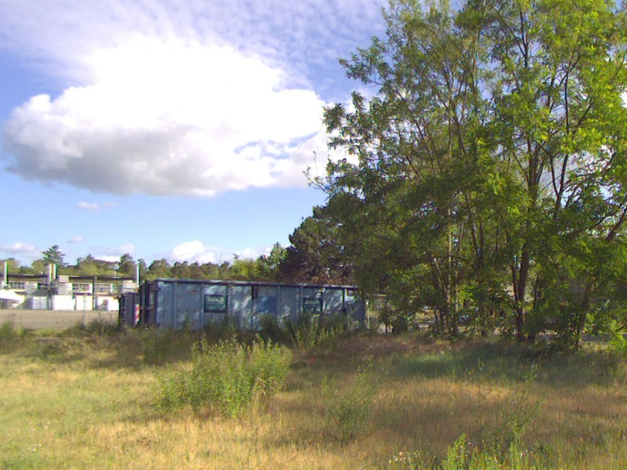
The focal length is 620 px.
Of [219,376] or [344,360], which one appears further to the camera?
[344,360]

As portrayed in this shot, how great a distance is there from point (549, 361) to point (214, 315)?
32.2 feet

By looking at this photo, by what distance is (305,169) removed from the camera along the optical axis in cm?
2086

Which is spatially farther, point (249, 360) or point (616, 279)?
point (616, 279)

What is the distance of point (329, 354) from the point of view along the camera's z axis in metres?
13.2

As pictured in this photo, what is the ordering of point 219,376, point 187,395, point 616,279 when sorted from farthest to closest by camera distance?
1. point 616,279
2. point 187,395
3. point 219,376

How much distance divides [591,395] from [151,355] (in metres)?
8.58

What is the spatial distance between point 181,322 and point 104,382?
567 centimetres

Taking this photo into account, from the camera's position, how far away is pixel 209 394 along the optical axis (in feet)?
25.7

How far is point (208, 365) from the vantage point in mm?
8246

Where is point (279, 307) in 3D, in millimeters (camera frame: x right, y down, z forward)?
(-1013, 2111, 18952)

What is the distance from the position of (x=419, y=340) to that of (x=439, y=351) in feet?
5.01

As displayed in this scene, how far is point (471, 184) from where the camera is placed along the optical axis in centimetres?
1337

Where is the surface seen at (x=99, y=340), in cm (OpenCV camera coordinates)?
(-483, 236, 1485)

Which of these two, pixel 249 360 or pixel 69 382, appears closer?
pixel 249 360

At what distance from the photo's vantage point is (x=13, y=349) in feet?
48.2

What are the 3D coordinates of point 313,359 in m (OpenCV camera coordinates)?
(0.02, 2.50, 12.81)

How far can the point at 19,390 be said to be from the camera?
9.84 m

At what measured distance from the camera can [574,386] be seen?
366 inches

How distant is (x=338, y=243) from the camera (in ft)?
49.3

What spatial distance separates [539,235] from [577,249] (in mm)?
984

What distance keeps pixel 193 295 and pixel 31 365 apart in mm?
5748

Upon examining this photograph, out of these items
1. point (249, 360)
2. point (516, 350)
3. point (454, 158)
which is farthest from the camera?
point (454, 158)
